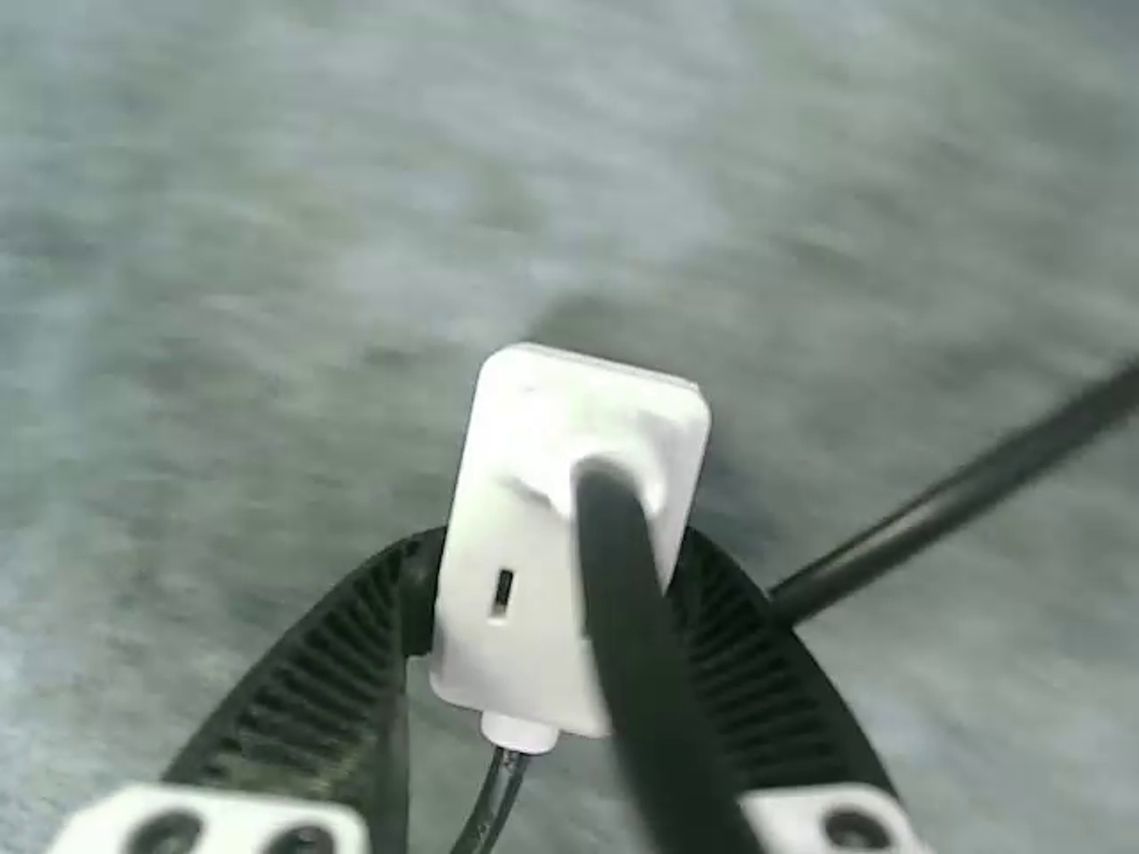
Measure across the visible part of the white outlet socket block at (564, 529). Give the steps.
Real span: about 5.9 cm
Edges: (513, 747), (604, 361)
Apparent span = sqrt((604 - 513)^2 + (747 - 361)^2) = 397 px
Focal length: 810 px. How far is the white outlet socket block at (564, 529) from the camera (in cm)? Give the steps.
Distance from the camera = focal length * real span / apparent span = 810 * 5.9 / 397 = 12.0 cm
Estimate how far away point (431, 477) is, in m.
0.148
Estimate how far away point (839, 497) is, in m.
0.143
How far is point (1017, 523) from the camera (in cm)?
14.1
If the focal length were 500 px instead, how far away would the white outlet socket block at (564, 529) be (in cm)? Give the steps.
Distance from the camera = focal length * real span / apparent span = 500 * 5.9 / 397 = 7.4 cm
